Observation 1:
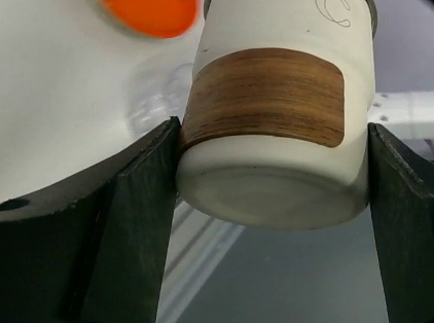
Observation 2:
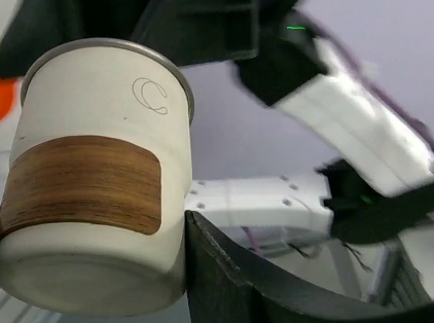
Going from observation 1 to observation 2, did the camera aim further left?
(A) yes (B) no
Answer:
B
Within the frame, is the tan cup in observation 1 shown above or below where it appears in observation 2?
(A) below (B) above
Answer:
B
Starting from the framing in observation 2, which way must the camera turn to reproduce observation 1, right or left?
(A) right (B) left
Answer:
B
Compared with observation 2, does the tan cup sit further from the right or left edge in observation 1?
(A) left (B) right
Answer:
A
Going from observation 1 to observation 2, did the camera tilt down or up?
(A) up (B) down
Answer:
A
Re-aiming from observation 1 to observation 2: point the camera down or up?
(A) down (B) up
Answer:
B
